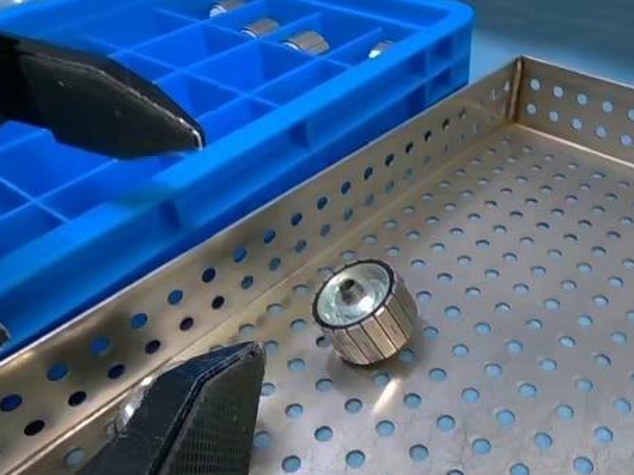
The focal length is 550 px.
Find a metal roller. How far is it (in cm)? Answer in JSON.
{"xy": [363, 307], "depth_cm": 20.0}
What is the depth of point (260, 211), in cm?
22.0
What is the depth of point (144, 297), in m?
0.197
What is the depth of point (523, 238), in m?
0.268
